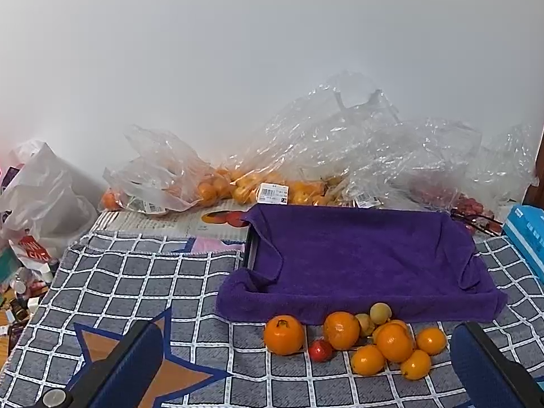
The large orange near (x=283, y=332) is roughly 4.2 cm across.
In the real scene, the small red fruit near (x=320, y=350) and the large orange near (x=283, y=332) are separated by 4.3 cm, point to point.
